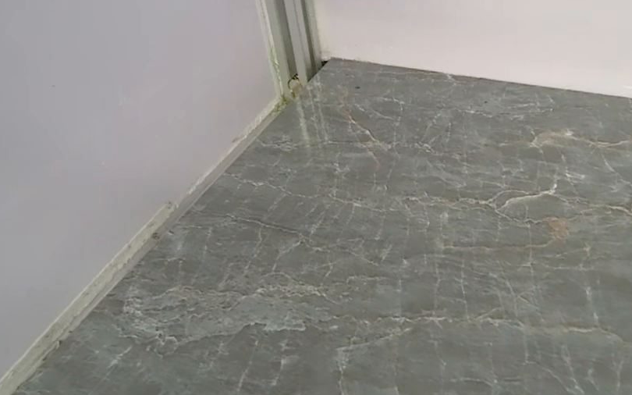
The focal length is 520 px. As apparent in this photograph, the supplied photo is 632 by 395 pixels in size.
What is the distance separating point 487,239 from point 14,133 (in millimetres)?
251

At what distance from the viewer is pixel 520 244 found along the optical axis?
0.28m

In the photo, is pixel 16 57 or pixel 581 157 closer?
pixel 16 57

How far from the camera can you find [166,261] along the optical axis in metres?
0.32

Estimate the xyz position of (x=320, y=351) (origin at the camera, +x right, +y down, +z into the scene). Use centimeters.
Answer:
(0.4, 6.8, 25.1)

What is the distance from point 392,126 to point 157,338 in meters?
0.21

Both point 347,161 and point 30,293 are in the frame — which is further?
point 347,161

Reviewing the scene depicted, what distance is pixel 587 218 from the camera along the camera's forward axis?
11.09 inches

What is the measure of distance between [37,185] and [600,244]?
0.31 m

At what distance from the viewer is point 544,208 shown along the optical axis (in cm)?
29.5

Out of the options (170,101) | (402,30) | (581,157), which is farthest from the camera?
(402,30)

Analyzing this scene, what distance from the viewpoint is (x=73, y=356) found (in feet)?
0.91

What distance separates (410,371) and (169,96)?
254 mm

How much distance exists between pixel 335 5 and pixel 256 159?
177mm

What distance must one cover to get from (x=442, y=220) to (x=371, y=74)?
7.30 inches

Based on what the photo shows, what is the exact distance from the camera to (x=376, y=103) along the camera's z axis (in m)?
0.41

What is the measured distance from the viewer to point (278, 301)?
27.9 cm

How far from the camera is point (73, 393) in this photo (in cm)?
26.1

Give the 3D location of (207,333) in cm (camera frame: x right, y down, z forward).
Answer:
(-5.0, 6.3, 27.3)

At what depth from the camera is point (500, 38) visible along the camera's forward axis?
419mm

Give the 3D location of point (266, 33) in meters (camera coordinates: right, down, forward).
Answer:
(-0.036, -0.131, 0.478)

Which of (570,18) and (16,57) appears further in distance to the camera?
(570,18)

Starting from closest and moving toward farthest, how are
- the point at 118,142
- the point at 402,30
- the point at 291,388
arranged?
the point at 291,388
the point at 118,142
the point at 402,30
